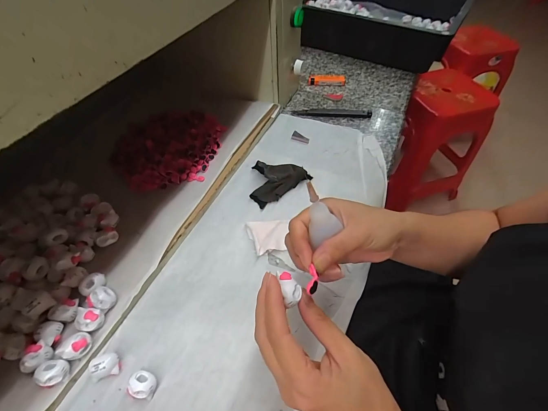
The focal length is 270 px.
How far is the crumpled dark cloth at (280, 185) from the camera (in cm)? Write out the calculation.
Edge pixels: (249, 196), (312, 177)
Actual size ≈ 9.9 cm
Apparent size = √((312 - 249)² + (196 - 177)²) = 66 px
Depth = focal length · actual size / apparent size = 270 · 9.9 / 66 = 40.5 cm
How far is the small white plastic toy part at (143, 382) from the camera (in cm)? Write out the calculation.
Edge pixels: (127, 384), (157, 384)
Actual size ≈ 2.8 cm
Apparent size = 157 - 127 = 30 px
Depth = focal length · actual size / apparent size = 270 · 2.8 / 30 = 25.2 cm
